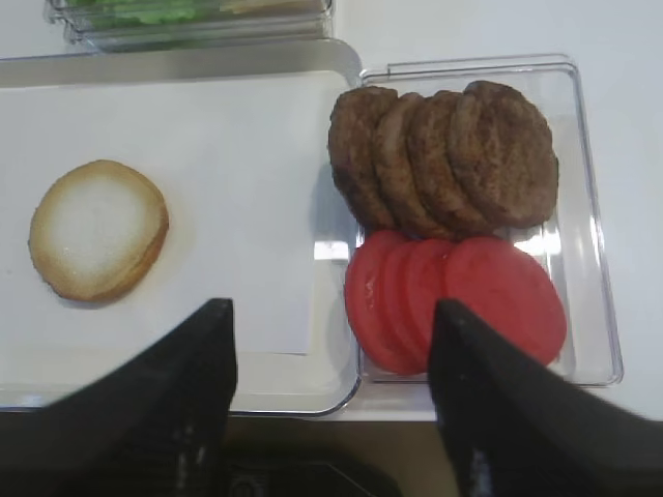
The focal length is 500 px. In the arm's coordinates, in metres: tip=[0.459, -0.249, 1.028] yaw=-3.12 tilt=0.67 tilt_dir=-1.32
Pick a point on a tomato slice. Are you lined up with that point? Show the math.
Tomato slice: at (505, 287)
Going straight down, the gripper lands at: (382, 357)
Gap right in the image ≈ 0.069 m
Gap up in the image ≈ 0.041 m
Image right, in the arm's axes = (cos(yaw), sin(yaw)) = (cos(-3.12), sin(-3.12)) = (-1.000, -0.022)
Image up, in the arm's axes = (-sin(yaw), cos(yaw)) = (0.022, -1.000)
Move = gap right * image right + gap up * image up = 0.069 * (-1.000, -0.022) + 0.041 * (0.022, -1.000) = (-0.068, -0.043) m
New position = tip + move = (0.459, -0.249) + (-0.068, -0.043) = (0.391, -0.292) m
Distance to move = sqrt((-0.068)^2 + (-0.043)^2) = 0.080 m
Lined up (within 0.02 m)? 0.080 >= 0.02, so no
